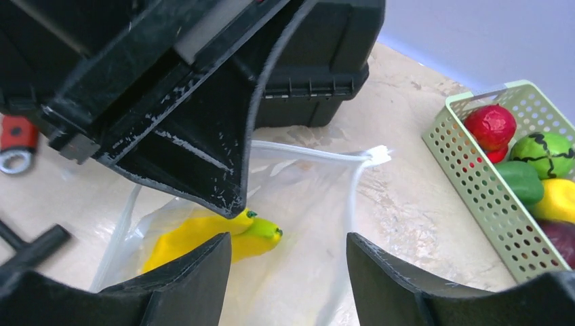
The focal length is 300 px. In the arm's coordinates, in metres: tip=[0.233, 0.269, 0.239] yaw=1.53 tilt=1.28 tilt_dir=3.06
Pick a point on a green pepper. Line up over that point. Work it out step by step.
Green pepper: at (518, 172)
Spot straight below the gripper: (259, 298)
Offset right in the picture ≈ 0.354 m
Offset up in the picture ≈ 0.157 m
Picture right, in the arm's axes = (cos(yaw), sin(yaw)) = (cos(1.53), sin(1.53)) = (0.041, 0.999)
Picture up, in the arm's axes = (-sin(yaw), cos(yaw)) = (-0.999, 0.041)
Move = offset right · picture right + offset up · picture up = 0.354 · (0.041, 0.999) + 0.157 · (-0.999, 0.041) = (-0.142, 0.360) m
Goal = tip + move = (0.233, 0.269) + (-0.142, 0.360) = (0.091, 0.629) m
Length of the move = √((-0.142)² + 0.360²) = 0.387 m
Lined up before moving (within 0.02 m)? 0.387 ≥ 0.02, so no
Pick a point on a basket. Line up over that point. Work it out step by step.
Basket: at (529, 256)
Spot straight below the gripper: (259, 298)
Offset right in the picture ≈ 0.343 m
Offset up in the picture ≈ 0.047 m
Picture right, in the arm's axes = (cos(yaw), sin(yaw)) = (cos(1.53), sin(1.53)) = (0.041, 0.999)
Picture up, in the arm's axes = (-sin(yaw), cos(yaw)) = (-0.999, 0.041)
Move = offset right · picture right + offset up · picture up = 0.343 · (0.041, 0.999) + 0.047 · (-0.999, 0.041) = (-0.033, 0.345) m
Goal = tip + move = (0.233, 0.269) + (-0.033, 0.345) = (0.200, 0.614) m
Length of the move = √((-0.033)² + 0.345²) = 0.347 m
Lined up before moving (within 0.02 m)? 0.347 ≥ 0.02, so no
